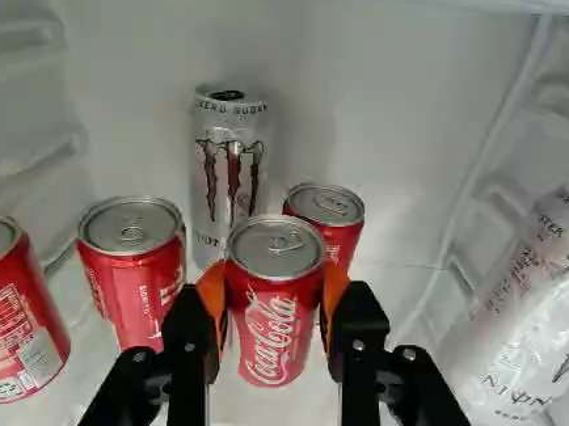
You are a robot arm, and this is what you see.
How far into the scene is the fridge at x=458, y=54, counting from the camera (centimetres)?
24.5 centimetres

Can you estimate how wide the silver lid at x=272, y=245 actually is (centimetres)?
4.7 centimetres

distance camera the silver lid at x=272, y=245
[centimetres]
15.3 centimetres

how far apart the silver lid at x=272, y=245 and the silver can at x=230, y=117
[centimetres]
10.1 centimetres

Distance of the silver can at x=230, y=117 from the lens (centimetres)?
20.7 centimetres

